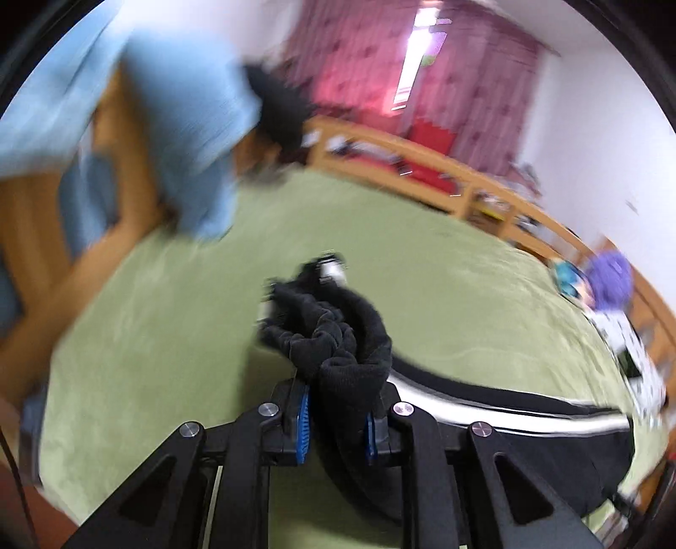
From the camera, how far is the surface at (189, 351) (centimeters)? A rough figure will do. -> 29 cm
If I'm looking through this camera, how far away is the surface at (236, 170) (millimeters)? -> 798 mm
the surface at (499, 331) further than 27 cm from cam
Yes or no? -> Yes
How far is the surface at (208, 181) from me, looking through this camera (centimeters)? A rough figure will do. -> 46 cm
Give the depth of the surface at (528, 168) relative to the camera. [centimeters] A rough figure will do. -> 167 cm
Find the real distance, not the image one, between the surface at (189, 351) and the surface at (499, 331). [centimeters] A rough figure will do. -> 60 cm
